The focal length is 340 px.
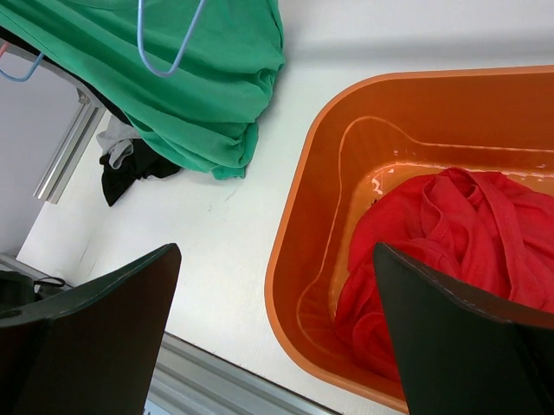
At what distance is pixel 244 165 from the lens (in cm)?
55.1

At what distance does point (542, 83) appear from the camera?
0.902 feet

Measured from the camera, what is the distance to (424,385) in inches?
3.92

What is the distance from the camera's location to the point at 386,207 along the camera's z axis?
1.213ft

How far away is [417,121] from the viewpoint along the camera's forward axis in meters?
0.358

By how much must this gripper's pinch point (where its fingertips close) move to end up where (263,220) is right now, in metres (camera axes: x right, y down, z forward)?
(-0.020, -0.004, 0.365)

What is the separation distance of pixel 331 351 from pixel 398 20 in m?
0.534

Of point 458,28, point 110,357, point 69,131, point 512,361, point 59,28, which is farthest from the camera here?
point 69,131

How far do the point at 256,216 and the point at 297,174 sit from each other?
0.715 ft

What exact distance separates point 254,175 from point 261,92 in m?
0.134

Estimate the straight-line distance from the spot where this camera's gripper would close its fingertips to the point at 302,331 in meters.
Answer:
0.173

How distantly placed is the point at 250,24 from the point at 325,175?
281 mm

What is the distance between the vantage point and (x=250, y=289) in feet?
1.581

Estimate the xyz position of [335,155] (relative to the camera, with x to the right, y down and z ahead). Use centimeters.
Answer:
(6.2, -6.2, 36.7)

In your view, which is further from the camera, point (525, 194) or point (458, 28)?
point (458, 28)

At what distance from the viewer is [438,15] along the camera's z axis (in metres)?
0.529

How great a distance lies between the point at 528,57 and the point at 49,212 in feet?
3.022

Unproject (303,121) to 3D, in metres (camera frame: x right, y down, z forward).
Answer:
(0.042, -0.149, 0.554)

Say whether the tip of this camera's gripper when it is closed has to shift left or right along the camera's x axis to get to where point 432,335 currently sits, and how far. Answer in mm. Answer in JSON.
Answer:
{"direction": "right", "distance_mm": 45}

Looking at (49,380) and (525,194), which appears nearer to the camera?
(49,380)

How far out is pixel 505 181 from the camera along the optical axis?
1.118 feet

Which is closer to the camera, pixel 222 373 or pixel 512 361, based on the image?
pixel 512 361

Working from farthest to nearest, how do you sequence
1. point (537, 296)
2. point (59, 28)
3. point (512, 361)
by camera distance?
point (59, 28)
point (537, 296)
point (512, 361)

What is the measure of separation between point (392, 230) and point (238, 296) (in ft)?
0.793

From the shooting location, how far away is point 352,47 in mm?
571

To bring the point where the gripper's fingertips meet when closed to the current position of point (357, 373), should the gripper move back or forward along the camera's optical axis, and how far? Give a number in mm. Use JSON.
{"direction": "forward", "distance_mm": 107}

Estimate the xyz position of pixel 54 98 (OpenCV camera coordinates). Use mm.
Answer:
(-521, -264, 780)
